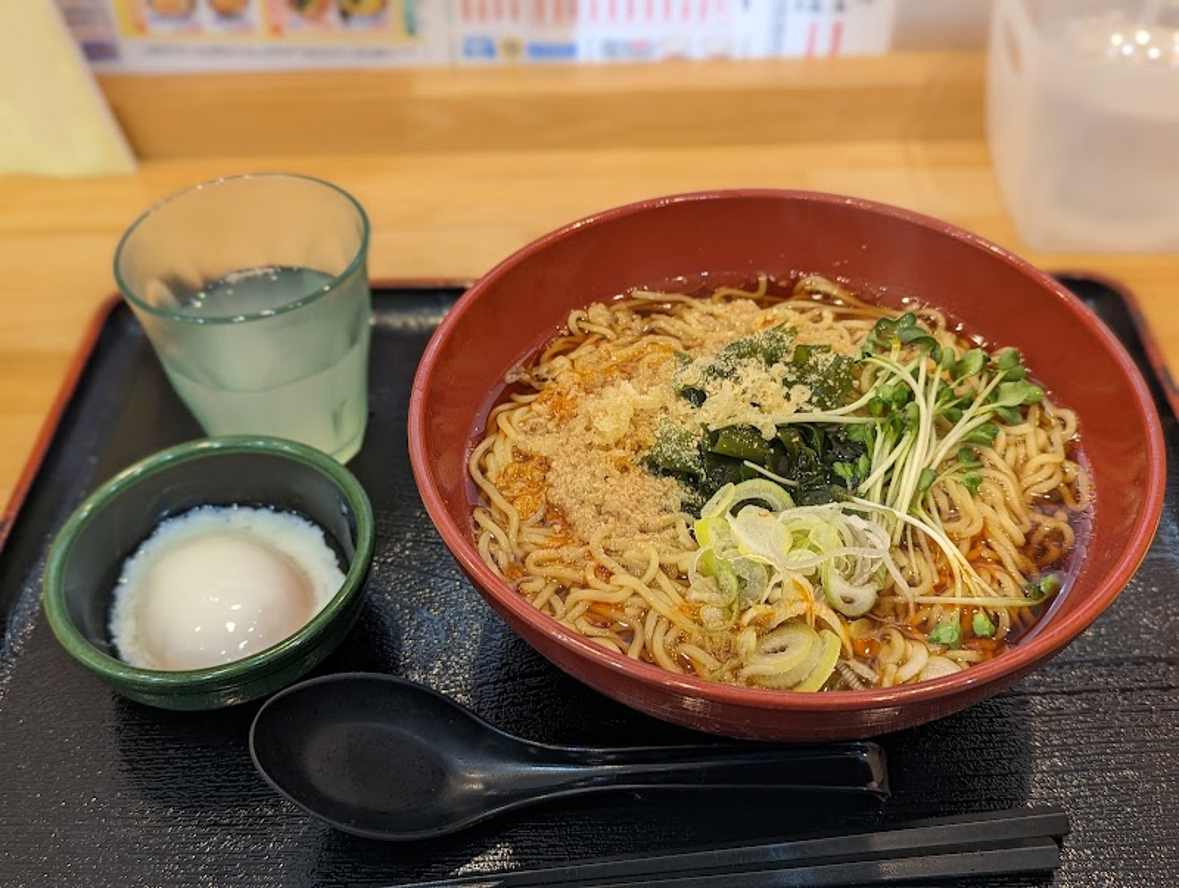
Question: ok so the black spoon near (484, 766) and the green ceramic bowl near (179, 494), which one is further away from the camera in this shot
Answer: The green ceramic bowl.

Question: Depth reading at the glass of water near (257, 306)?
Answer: 47.1 cm.

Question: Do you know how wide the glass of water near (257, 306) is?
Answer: 7.3 cm.

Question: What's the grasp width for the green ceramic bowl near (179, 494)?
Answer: 9.4 cm.

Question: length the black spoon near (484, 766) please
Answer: 15.8 cm.

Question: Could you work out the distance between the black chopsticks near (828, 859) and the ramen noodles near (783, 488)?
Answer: 9.6 cm.

